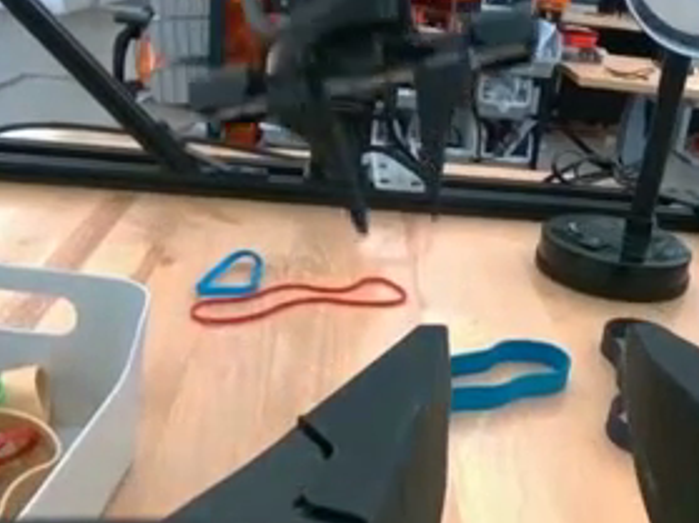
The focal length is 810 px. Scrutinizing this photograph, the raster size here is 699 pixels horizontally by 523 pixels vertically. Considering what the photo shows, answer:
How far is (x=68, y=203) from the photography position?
2.348 feet

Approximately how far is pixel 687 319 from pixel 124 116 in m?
0.498

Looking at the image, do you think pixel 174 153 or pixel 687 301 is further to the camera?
pixel 174 153

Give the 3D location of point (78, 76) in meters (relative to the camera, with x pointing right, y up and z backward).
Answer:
(-0.227, 0.159, -0.720)

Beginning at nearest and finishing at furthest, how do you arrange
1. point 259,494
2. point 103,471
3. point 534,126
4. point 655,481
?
1. point 259,494
2. point 655,481
3. point 103,471
4. point 534,126

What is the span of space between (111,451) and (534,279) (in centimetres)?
37.3

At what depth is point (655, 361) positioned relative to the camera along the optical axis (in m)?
0.090

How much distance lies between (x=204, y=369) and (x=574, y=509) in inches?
8.56

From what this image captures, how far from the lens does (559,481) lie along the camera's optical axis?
395 millimetres

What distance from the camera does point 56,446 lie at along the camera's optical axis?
0.354 meters

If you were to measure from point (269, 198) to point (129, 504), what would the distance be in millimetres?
423

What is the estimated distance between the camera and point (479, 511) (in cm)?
37.1

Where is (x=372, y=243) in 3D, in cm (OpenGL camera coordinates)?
(2.1, 1.5, -67.5)

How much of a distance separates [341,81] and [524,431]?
0.209 m

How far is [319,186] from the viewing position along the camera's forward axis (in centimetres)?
75.7

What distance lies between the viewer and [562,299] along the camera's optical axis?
1.962 feet

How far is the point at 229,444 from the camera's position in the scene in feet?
1.351

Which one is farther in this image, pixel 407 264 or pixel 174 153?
pixel 174 153

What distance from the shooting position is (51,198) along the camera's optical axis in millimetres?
719

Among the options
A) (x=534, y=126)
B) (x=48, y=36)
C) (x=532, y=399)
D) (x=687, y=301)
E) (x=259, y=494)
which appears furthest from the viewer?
(x=534, y=126)

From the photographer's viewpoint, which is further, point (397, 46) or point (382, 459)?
point (397, 46)

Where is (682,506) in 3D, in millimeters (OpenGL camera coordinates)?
(35, -26, -84)

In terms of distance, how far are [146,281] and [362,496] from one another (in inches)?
20.95
